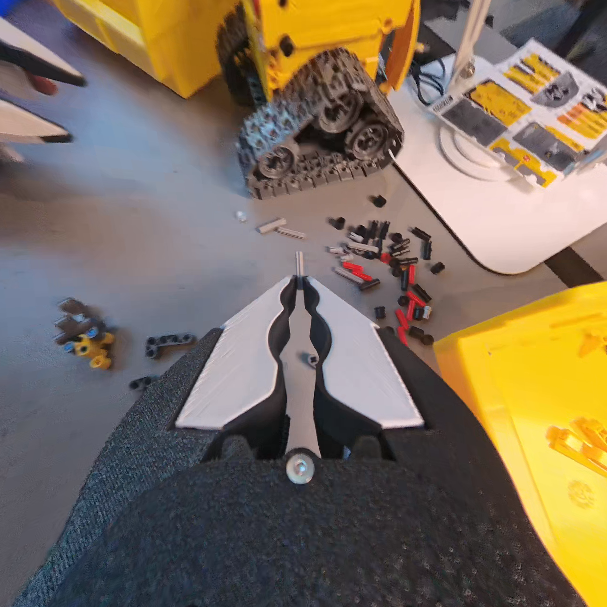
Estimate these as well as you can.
The distance from the camera to the short grey axle pin at pixel column 298, row 262 is 15.5 cm.
The distance from the camera to point column 175, row 426 is 6.3 cm.
The distance from the camera to point column 129, row 28 is 20.7 cm.
